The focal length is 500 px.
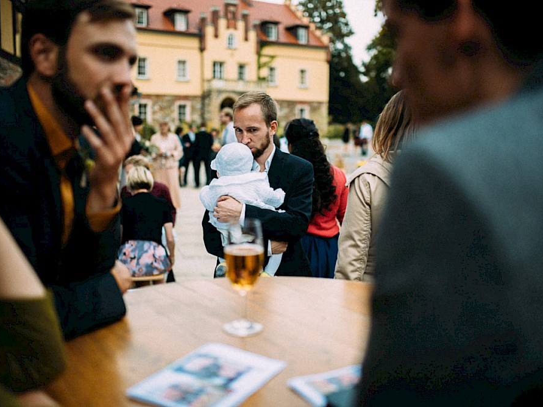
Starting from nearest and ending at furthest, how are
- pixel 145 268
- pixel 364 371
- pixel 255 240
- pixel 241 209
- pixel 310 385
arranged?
pixel 364 371
pixel 310 385
pixel 255 240
pixel 241 209
pixel 145 268

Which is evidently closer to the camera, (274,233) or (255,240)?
(255,240)

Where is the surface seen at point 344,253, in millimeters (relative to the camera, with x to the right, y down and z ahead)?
(376, 255, 2554)

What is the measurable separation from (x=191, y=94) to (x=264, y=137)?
30624 mm

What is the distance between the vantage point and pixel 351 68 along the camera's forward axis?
43059 millimetres

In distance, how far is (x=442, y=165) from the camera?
52 cm

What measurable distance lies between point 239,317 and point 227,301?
0.16 metres

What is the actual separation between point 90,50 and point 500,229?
722mm

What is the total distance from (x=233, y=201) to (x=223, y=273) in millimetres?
418

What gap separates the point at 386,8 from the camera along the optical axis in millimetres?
722

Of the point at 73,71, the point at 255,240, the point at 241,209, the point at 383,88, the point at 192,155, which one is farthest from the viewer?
the point at 383,88

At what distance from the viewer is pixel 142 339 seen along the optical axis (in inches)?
52.8

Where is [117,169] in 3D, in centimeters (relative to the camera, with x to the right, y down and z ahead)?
(-31, -7, 100)

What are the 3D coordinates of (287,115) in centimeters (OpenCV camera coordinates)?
(116, -623, 3516)

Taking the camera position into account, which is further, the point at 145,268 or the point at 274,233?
the point at 145,268

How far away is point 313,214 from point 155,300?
6.77 ft

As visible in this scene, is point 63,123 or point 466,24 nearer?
point 466,24

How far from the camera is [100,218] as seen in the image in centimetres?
112

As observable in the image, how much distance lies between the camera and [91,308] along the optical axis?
4.42 ft

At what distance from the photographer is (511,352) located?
0.55 m

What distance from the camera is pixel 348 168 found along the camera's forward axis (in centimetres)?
1645

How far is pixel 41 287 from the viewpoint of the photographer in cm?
77

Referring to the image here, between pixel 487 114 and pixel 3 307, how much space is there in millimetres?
709
